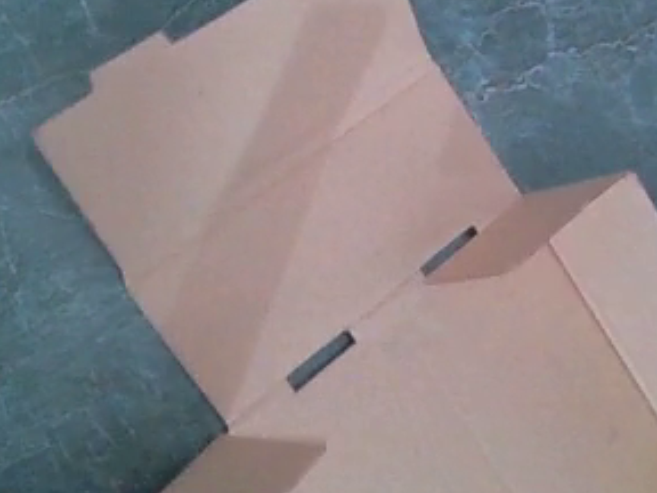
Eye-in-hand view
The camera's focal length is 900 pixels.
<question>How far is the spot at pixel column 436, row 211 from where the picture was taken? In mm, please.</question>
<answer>Roughly 240 millimeters.</answer>
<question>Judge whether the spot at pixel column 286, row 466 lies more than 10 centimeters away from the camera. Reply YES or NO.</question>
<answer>YES</answer>
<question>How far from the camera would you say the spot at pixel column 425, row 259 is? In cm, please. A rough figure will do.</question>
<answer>Depth: 24 centimeters.</answer>
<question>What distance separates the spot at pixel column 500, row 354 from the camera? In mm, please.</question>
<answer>The camera is 238 millimeters from the spot at pixel column 500, row 354.</answer>
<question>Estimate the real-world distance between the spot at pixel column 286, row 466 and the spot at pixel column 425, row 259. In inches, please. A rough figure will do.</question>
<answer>About 3 inches apart.</answer>
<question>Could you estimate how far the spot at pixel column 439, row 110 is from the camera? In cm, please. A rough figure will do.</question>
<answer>Looks like 24 centimeters.</answer>
